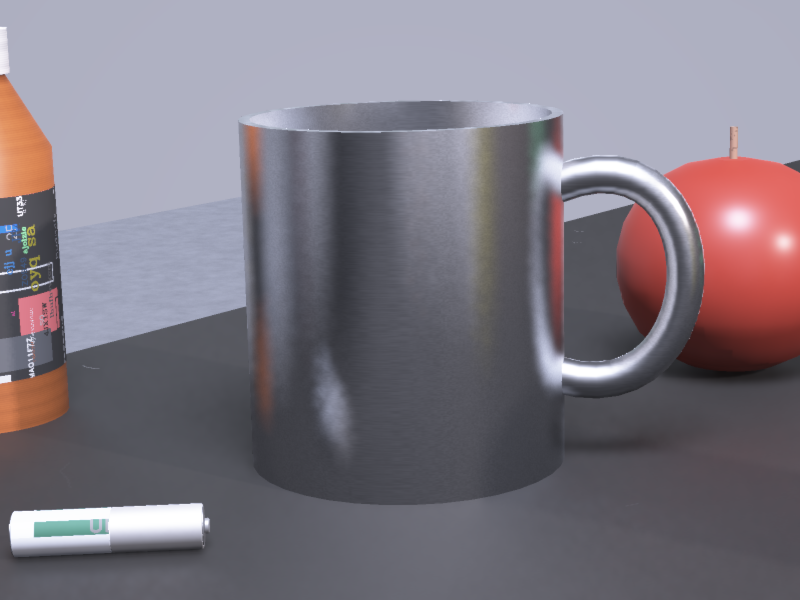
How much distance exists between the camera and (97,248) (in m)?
5.65

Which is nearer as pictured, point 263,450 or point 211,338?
point 263,450

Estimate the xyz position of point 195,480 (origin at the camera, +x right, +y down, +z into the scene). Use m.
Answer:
(-0.054, 0.048, 0.435)

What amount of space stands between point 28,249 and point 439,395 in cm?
14.4

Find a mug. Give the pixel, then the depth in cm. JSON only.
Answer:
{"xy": [429, 295], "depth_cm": 40.1}

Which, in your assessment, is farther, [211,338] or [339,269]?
[211,338]

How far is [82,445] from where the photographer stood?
0.47 meters

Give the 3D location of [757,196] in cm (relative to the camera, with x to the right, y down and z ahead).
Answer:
(10.9, -3.2, 50.3)

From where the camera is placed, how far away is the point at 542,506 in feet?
1.34

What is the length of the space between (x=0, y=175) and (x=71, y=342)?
3.87 meters

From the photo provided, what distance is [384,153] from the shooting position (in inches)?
15.50

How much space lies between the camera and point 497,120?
46.3 centimetres

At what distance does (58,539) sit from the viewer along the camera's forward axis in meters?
0.38

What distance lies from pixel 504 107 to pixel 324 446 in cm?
11.3

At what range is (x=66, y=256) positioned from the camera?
5515 millimetres

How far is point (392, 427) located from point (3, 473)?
0.370ft

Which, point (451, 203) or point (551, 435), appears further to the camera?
point (551, 435)

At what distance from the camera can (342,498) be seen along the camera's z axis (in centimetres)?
41.5
